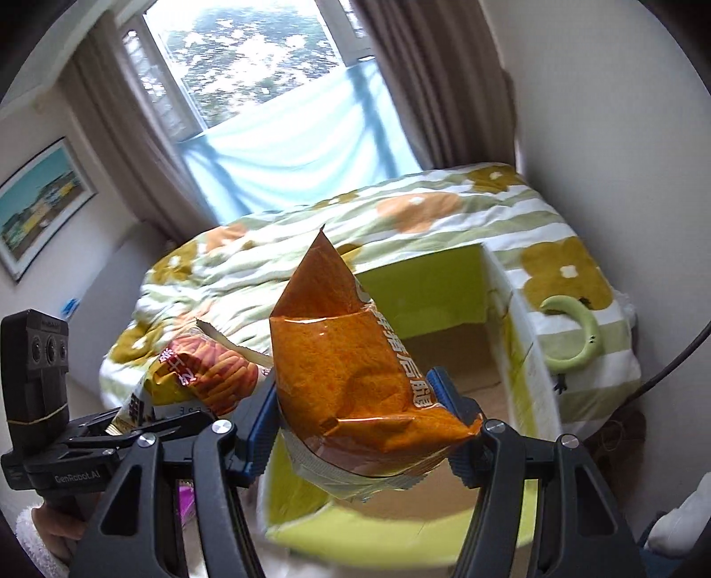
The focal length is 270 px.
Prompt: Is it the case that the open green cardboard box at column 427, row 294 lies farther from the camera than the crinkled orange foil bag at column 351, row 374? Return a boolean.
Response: true

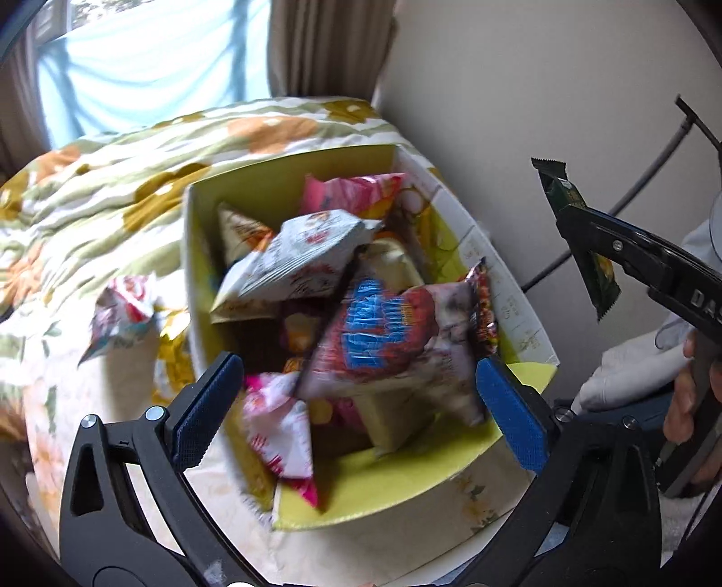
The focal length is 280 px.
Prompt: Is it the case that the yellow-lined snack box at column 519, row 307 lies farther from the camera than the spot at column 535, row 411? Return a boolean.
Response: true

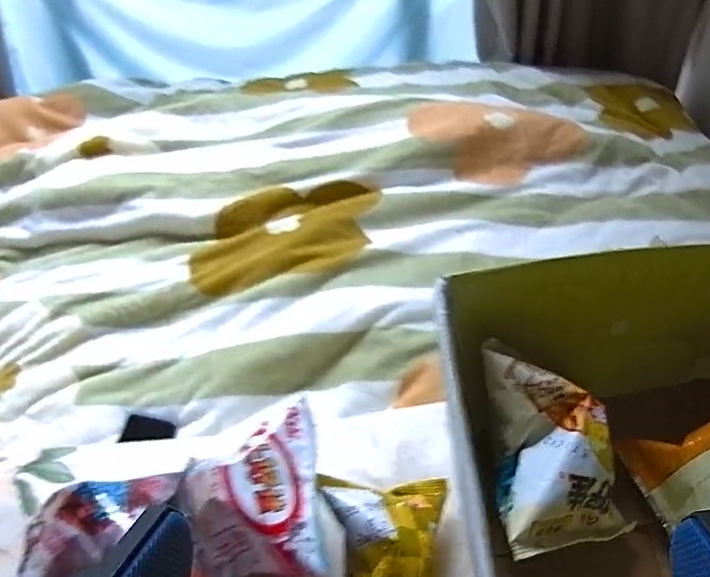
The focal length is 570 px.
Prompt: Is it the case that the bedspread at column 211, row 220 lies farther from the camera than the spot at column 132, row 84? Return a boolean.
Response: false

